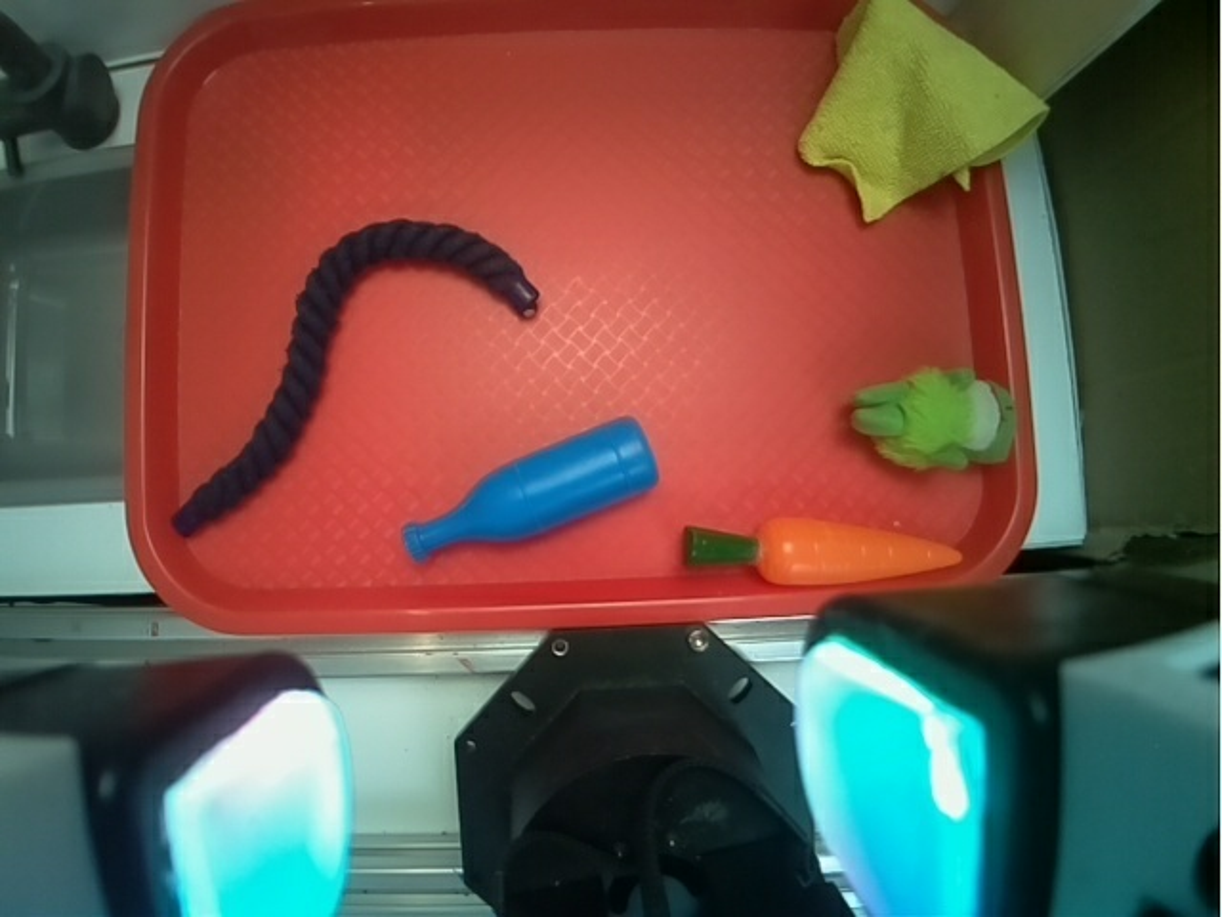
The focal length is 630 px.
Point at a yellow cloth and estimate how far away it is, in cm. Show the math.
Location: (919, 109)
Edges: (853, 182), (966, 42)
Size in pixels = √((966 - 853)² + (182 - 42)²) = 180 px
Actual size ≈ 7.3 cm
Distance from the camera = focal length · actual size / size in pixels = 630 · 7.3 / 180 = 25.6 cm
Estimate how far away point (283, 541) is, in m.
0.277
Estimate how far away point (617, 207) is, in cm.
29.0
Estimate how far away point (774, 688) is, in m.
0.266
